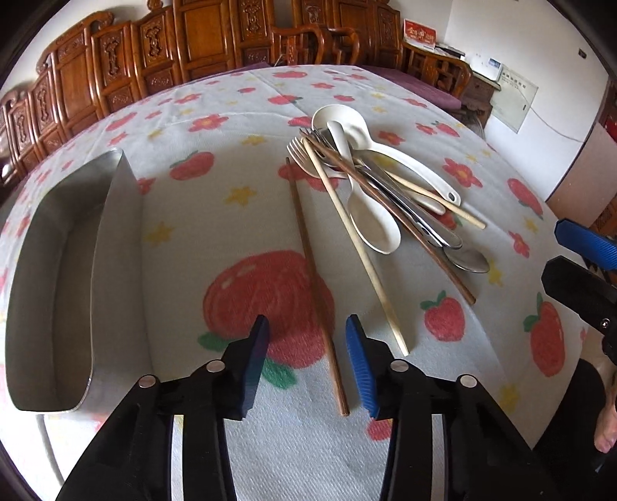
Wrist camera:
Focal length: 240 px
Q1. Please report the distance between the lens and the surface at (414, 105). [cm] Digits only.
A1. 34.6

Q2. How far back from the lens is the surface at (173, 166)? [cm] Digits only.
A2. 20.7

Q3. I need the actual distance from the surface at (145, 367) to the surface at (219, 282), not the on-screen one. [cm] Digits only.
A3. 7.2

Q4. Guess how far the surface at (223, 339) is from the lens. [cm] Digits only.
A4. 12.3

